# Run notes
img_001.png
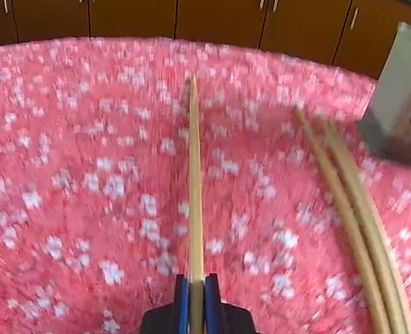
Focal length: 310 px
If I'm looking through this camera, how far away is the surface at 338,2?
Approximately 114.8 centimetres.
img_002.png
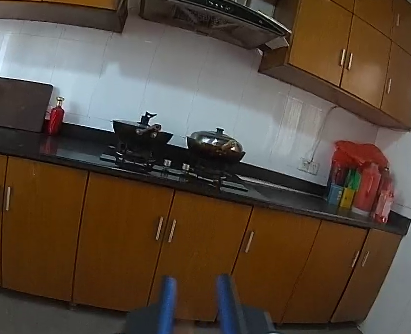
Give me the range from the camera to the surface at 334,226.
Approximately 155.9 centimetres.
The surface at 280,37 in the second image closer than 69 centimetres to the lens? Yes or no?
No.
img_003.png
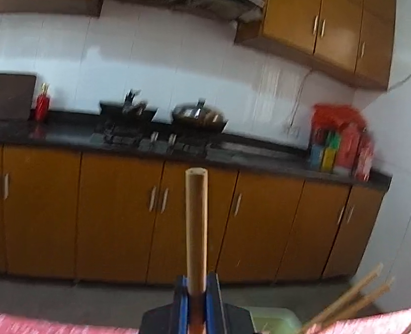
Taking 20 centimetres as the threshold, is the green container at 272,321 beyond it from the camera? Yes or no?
Yes.
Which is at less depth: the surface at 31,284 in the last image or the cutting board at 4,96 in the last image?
That would be the surface at 31,284 in the last image.
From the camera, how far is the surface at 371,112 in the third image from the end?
Roughly 24.5 centimetres from the viewpoint.
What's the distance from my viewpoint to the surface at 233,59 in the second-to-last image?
Close to 188.4 centimetres.
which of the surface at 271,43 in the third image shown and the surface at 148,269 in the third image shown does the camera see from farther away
The surface at 271,43 in the third image shown sits farther back.
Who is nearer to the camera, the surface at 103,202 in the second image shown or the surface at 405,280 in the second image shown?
Should be the surface at 103,202 in the second image shown.
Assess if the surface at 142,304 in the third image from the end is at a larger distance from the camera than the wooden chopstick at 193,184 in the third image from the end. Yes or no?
No.
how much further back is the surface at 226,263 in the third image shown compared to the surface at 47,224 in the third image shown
Roughly 35.2 centimetres farther from the camera.
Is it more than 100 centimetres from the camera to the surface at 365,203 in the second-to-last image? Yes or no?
Yes.
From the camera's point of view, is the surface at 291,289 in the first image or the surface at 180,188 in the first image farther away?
Looks like the surface at 180,188 in the first image.
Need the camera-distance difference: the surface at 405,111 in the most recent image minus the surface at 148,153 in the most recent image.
About 44.3 centimetres further away.
